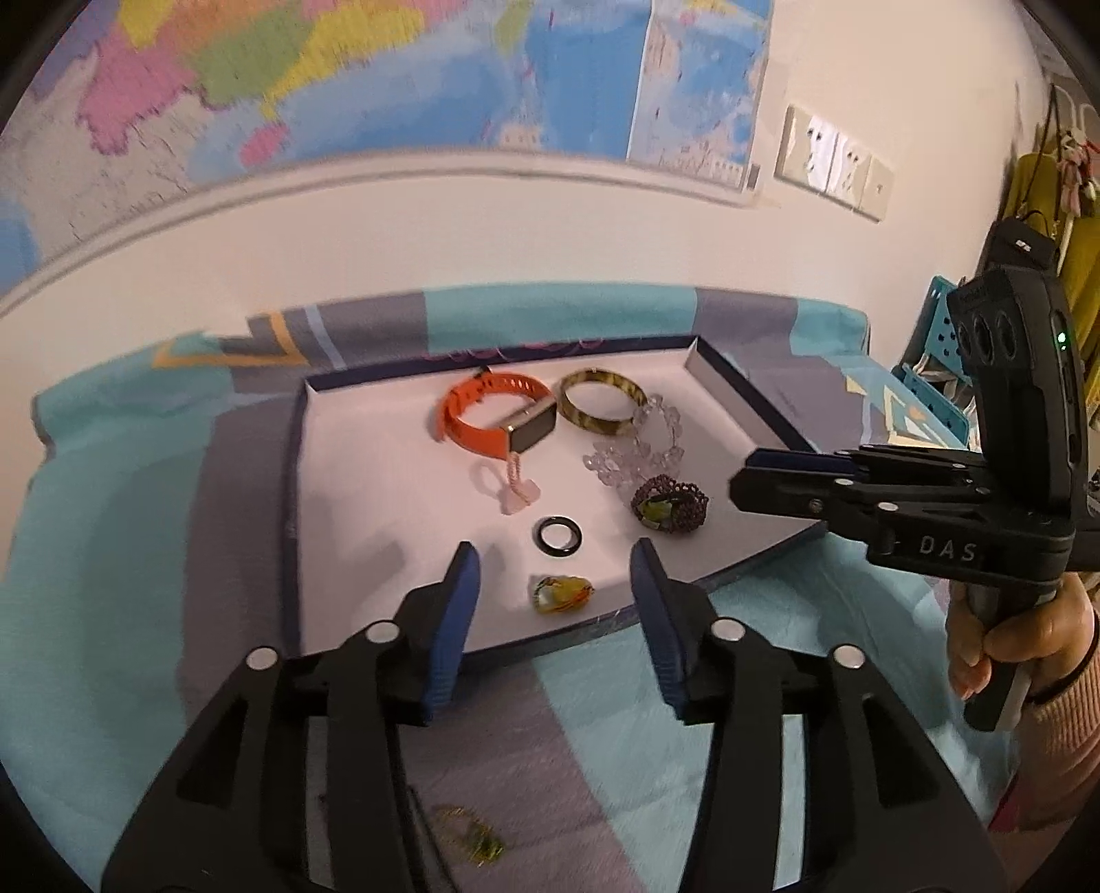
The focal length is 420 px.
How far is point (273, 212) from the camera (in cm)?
21.8
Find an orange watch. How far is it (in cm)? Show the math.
Location: (536, 420)
Edges: (442, 400), (553, 427)
Size in pixels = √((553 − 442)² + (427 − 400)²) = 114 px
Real size ≈ 6.8 cm
Distance = focal length × real size / size in pixels = 420 × 6.8 / 114 = 25.1 cm
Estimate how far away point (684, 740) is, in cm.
13.6
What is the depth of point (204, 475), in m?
0.20
